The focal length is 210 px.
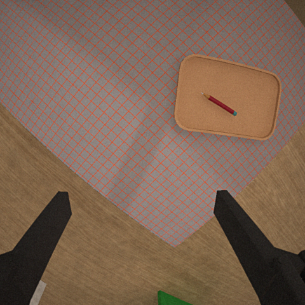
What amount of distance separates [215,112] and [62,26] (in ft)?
1.180

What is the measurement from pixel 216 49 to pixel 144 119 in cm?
20.5

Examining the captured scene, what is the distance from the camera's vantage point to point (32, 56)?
353 mm

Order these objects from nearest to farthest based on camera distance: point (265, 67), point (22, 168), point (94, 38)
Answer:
point (94, 38)
point (265, 67)
point (22, 168)

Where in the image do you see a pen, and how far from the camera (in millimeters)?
(220, 104), 387 millimeters

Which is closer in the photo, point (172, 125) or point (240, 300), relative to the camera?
point (172, 125)

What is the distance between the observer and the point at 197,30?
1.160 ft

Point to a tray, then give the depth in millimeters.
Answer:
(232,91), 388 millimeters

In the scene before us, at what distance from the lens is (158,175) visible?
0.439 m

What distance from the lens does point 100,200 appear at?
144.7 centimetres

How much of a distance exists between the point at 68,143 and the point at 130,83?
17.9 cm

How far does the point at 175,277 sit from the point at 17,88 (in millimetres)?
1971

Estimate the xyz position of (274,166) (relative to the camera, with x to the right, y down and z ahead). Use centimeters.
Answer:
(94.9, 11.1, 142.0)

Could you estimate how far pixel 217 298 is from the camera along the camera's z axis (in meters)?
1.890

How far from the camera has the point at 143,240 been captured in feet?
5.141

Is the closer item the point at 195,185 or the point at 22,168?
the point at 195,185

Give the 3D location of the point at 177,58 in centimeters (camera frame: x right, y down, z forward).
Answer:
(4.7, -18.0, 37.0)

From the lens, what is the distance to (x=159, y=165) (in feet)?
1.417

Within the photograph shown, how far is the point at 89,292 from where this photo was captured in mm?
1785
